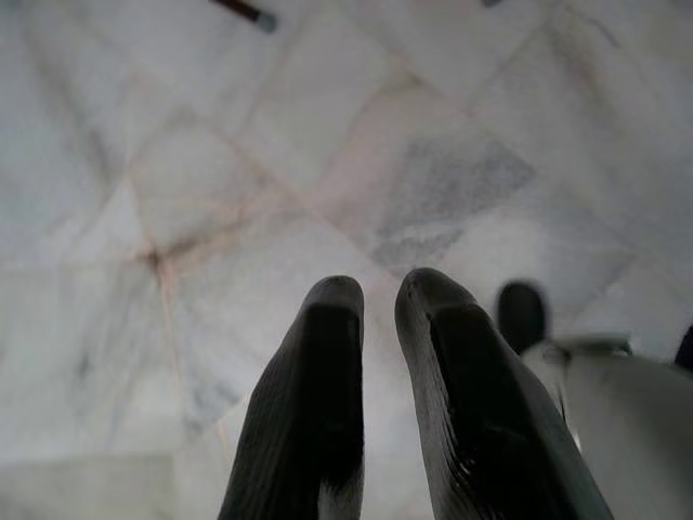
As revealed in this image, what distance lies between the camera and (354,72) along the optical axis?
678mm

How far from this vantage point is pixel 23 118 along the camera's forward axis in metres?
0.834

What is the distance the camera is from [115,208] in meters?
0.759

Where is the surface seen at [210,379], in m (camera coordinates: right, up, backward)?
(-0.228, -0.193, -0.725)

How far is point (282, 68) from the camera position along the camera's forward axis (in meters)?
0.700

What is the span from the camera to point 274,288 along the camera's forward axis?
0.704 meters

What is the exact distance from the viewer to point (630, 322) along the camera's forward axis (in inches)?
24.77

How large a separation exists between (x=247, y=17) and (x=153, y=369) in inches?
23.54

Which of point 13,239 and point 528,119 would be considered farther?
point 13,239

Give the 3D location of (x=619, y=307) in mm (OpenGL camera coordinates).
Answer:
(395, -64, -631)

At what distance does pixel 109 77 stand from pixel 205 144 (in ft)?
0.885

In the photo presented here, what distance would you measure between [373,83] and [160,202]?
40.0cm

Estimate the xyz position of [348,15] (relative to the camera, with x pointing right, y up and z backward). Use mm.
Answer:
(0, 388, -679)

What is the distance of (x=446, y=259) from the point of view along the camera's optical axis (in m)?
0.665

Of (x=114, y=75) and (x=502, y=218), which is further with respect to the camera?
(x=114, y=75)

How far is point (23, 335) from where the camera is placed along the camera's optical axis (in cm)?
79.2

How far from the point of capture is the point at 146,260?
29.13 inches

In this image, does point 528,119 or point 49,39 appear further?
point 49,39

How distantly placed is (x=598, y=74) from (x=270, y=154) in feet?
1.659

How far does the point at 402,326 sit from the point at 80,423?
34.78 inches

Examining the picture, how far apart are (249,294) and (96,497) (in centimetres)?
47.6
